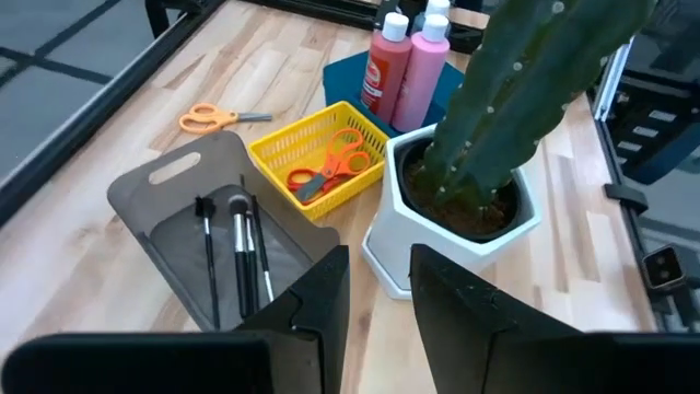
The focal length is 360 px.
### Would the grey plastic tray located at column 154, row 207 be on the left or right hand side of a person looking over the camera's shoulder?
left

### To centre the grey plastic tray located at column 154, row 207 in the next shot, should the wrist yaw right or left?
left

